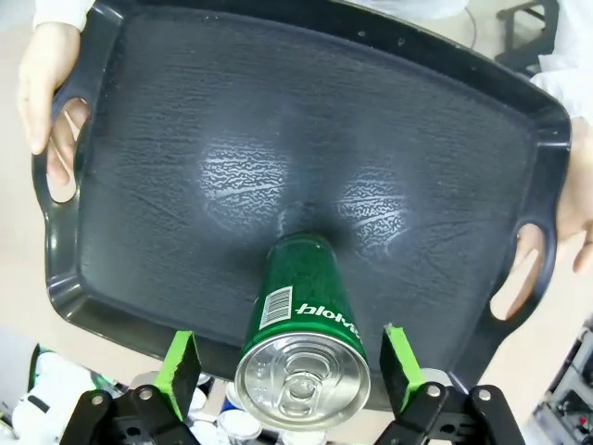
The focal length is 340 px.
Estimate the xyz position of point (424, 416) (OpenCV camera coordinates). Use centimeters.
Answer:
(4.1, 6.0, 9.2)

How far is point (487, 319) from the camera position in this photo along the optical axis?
0.27 metres

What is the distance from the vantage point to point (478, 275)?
269 mm

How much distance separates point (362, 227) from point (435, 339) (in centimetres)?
13.1

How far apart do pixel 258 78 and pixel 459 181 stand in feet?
0.58

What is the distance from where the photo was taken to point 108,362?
1.631 ft

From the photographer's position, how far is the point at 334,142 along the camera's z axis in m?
0.25

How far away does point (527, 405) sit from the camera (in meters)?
0.50

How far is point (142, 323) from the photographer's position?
0.28 metres

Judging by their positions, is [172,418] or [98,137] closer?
[172,418]

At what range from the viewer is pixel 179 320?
28.6 centimetres

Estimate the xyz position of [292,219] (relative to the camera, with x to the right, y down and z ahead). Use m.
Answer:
(-0.003, -0.008, 0.262)

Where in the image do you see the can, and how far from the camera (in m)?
(301, 324), 0.136 m

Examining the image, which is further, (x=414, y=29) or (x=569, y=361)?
(x=569, y=361)

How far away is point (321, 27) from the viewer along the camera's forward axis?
21.5cm

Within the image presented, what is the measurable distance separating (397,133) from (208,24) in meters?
0.17

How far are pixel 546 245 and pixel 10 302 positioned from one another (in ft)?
2.71

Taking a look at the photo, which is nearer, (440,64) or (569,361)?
(440,64)
